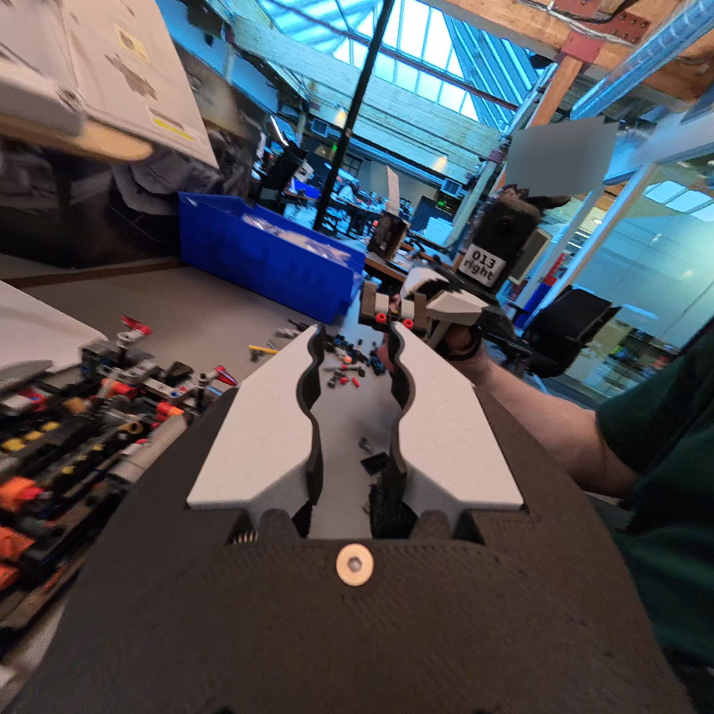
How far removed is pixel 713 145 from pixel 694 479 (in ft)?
13.11

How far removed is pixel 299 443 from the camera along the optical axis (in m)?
0.07

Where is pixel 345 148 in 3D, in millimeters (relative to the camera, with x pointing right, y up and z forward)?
(-56, 998, 1431)

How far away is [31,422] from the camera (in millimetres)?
157

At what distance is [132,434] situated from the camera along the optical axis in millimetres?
175

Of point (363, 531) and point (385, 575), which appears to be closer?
point (385, 575)

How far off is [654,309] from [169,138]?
449.0 centimetres

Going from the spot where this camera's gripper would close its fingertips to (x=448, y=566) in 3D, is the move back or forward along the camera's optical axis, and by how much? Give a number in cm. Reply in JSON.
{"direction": "back", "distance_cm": 10.3}

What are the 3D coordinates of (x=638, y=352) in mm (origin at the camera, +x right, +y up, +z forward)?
(3293, 54, 3502)

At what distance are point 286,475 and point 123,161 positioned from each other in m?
0.28

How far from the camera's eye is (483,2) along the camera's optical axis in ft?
10.02

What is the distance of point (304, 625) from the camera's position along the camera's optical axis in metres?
0.04

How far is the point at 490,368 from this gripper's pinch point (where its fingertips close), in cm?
24.2

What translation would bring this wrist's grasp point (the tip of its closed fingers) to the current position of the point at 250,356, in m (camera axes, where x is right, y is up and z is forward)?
(-0.122, -0.015, 0.191)

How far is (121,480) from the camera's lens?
0.14 meters

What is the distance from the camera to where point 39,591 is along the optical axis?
0.12 meters

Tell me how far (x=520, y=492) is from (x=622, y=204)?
184.22 inches

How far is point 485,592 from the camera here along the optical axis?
0.151 feet

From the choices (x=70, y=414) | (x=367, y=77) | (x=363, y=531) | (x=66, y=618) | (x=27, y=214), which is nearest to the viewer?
(x=66, y=618)

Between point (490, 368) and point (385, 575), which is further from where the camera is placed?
point (490, 368)

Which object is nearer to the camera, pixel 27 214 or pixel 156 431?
pixel 156 431

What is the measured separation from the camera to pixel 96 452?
0.16m

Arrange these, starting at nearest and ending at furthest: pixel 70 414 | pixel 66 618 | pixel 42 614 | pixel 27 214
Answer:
pixel 66 618
pixel 42 614
pixel 70 414
pixel 27 214

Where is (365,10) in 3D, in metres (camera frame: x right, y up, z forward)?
(0.136, 5.628, 4.867)

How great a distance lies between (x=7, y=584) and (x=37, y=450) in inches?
2.17

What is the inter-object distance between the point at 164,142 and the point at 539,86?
5.38 m

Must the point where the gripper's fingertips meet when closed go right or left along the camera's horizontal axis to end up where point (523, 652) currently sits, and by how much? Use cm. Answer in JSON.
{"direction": "right", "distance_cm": 2.2}
